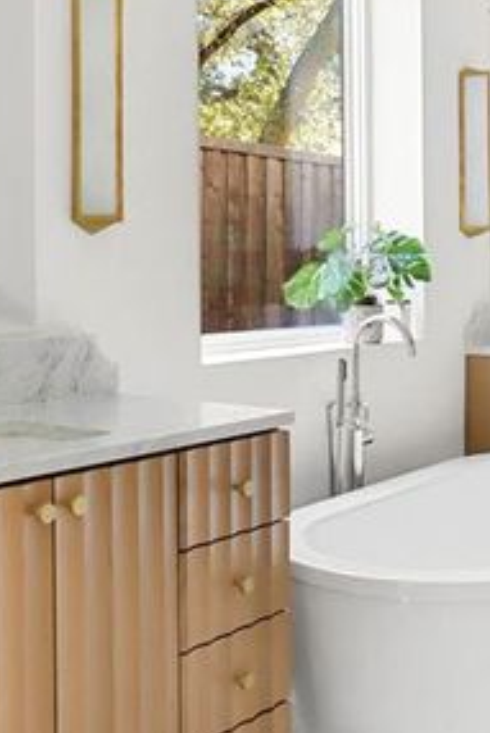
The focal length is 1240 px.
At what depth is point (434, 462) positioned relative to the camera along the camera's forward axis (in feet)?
13.9

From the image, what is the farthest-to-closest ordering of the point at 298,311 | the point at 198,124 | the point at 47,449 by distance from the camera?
the point at 298,311, the point at 198,124, the point at 47,449

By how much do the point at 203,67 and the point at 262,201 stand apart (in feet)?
1.55

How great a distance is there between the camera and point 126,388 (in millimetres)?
2887

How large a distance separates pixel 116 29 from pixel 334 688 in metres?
1.49

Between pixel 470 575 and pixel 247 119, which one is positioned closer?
pixel 470 575

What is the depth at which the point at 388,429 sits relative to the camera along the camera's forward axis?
3972 mm

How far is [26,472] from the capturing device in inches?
75.3

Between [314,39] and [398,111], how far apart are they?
379mm

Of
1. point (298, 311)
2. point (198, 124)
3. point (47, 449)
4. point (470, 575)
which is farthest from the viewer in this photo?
point (298, 311)

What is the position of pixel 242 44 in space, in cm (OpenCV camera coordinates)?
(-1, -97, 366)

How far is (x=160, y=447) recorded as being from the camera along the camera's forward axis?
2171mm

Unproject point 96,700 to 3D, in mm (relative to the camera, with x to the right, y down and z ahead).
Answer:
(-239, 531, 2073)

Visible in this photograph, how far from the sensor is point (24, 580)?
1.92m

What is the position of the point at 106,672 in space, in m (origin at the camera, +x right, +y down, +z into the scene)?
(-0.22, 0.49, 2.09)

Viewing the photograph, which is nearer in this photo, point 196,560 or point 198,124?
point 196,560

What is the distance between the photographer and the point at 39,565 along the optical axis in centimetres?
195

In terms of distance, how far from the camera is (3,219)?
8.73 ft

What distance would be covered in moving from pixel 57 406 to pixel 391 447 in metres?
1.64

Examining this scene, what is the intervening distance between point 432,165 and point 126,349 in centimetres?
167

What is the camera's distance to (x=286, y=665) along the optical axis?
99.7 inches

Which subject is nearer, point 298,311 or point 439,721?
point 439,721

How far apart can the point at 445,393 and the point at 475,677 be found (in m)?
1.80
